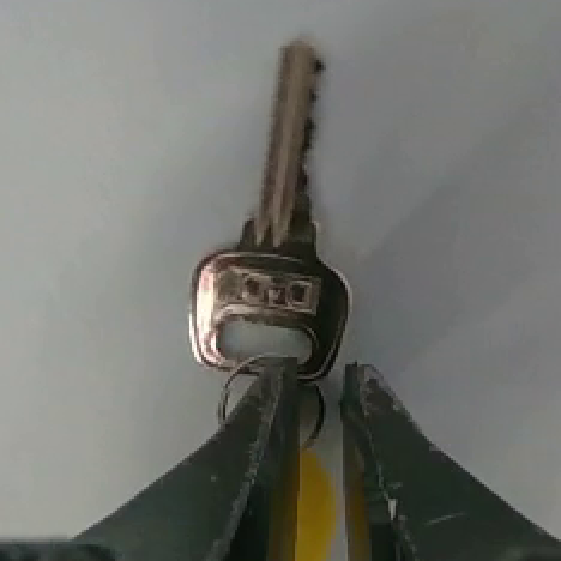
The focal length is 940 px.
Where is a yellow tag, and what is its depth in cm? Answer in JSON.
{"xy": [320, 499], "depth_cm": 15.5}
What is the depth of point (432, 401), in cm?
15.5
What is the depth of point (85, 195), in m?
0.146
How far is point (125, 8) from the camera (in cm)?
14.2
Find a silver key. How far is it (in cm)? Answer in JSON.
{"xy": [272, 281], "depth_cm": 14.4}
